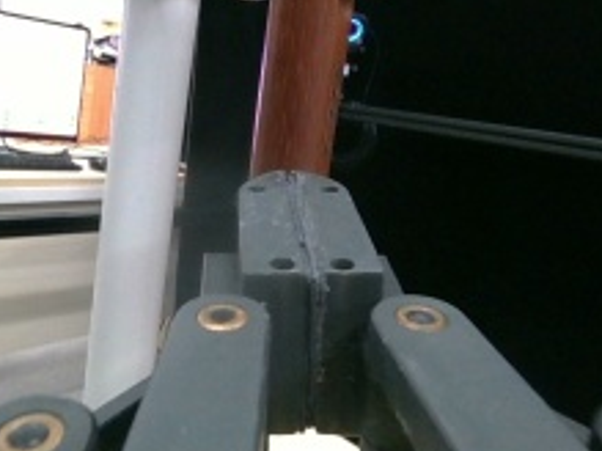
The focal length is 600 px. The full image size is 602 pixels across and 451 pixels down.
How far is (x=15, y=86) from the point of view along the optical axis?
5.169 feet

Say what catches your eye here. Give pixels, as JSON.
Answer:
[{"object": "brown handle", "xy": [309, 31]}, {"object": "white pole", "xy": [147, 130]}]

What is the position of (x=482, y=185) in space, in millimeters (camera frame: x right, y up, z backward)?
(378, 87, -1311)

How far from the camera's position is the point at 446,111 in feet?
4.420

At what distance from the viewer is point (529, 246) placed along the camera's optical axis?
1.262 metres

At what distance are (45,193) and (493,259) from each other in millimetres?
1028

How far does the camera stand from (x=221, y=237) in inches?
57.56

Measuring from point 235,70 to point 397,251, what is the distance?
57.5 centimetres

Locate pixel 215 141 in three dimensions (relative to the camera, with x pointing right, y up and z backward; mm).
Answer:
(-206, 200, -1399)

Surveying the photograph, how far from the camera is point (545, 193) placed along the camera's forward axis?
1231 millimetres

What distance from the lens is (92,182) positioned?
5.019 ft

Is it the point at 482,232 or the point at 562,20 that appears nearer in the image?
the point at 562,20

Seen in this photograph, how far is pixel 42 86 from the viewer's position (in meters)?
1.639

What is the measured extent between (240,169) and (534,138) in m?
0.648

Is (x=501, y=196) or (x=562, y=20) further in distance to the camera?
(x=501, y=196)

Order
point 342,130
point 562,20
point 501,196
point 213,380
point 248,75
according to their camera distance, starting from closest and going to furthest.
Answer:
point 213,380, point 562,20, point 501,196, point 248,75, point 342,130

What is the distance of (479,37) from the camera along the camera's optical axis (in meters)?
1.282

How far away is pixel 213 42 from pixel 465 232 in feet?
2.304
